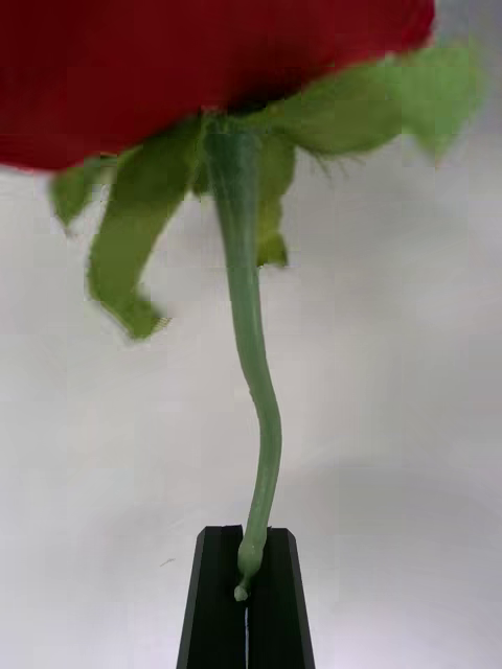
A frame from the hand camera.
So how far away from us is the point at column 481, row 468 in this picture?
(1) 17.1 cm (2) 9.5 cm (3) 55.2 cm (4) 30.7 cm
1
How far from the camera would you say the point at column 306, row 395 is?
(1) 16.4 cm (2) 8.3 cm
1
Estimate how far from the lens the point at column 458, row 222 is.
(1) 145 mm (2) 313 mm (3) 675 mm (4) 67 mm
1
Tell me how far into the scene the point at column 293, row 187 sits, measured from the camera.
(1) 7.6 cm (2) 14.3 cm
2
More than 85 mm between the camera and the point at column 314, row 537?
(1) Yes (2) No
1
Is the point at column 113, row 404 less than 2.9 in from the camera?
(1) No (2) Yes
1
